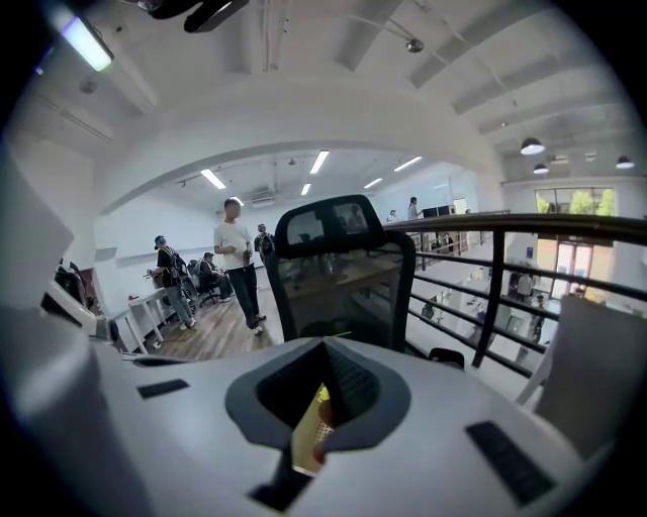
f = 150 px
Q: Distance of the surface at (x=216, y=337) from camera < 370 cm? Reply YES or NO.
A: YES.
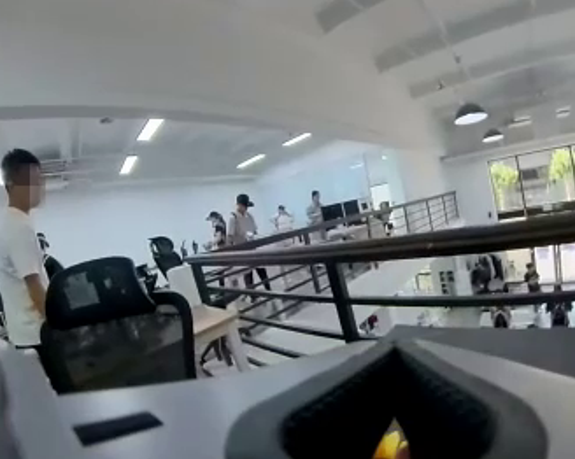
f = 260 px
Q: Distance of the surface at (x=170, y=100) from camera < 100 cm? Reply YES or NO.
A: NO.
